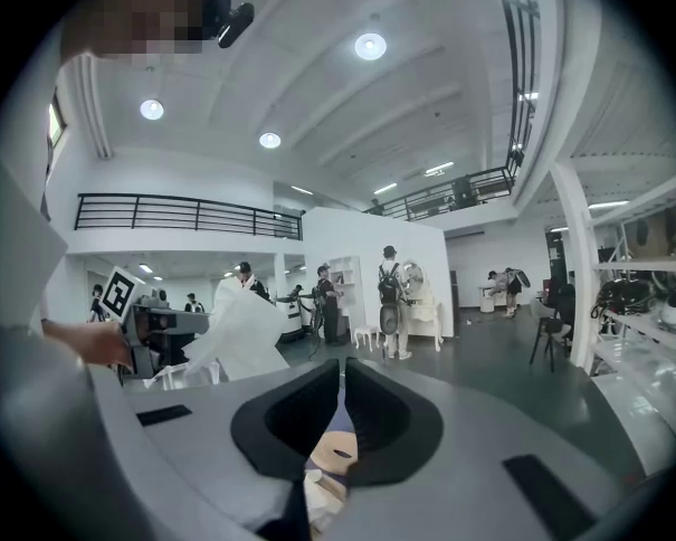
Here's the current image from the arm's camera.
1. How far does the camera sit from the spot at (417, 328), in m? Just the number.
2.99
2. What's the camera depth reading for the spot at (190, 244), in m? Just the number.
3.11
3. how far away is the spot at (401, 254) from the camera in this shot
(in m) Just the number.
3.23
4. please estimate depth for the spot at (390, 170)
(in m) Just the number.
6.46
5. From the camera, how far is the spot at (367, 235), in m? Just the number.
3.69
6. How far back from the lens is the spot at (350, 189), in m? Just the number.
7.22
